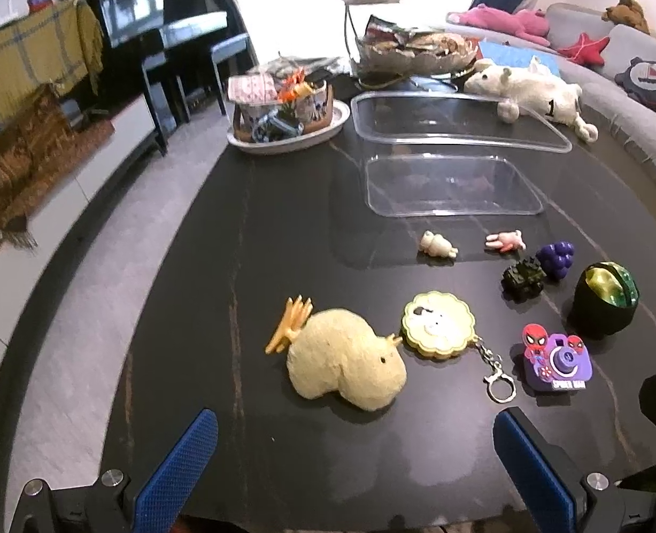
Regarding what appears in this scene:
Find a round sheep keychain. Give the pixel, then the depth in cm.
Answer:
[439, 324], 23.6 cm

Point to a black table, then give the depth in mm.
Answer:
[257, 220], 376 mm

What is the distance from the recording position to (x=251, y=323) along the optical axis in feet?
0.905

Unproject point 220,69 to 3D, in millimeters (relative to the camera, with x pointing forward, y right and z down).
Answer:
(2396, -952, -1733)

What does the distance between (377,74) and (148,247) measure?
0.942 meters

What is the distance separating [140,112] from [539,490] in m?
1.870

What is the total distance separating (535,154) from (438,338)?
21.8 cm

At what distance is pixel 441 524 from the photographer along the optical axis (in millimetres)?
149

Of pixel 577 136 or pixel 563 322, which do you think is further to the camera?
pixel 577 136

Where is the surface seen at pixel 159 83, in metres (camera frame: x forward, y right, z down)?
(1.721, -1.113, -1.238)

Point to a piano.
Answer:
(167, 38)

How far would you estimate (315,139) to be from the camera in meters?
0.484

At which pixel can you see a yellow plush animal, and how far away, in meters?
(346,360), 0.194 meters

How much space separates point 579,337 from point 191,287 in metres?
0.358

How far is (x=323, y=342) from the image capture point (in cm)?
19.8

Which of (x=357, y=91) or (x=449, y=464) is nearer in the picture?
(x=449, y=464)

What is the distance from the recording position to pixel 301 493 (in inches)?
6.95

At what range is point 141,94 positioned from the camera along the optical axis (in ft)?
4.489

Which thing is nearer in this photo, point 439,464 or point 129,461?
point 439,464

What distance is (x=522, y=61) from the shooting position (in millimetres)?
619

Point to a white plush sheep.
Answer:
[530,89]

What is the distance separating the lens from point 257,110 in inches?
18.66

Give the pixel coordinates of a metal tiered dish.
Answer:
(415, 44)
